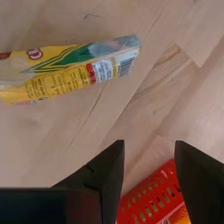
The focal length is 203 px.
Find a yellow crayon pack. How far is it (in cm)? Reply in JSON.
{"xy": [55, 65], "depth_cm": 12.0}
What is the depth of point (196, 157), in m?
0.084
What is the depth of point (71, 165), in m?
0.183
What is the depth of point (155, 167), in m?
0.231
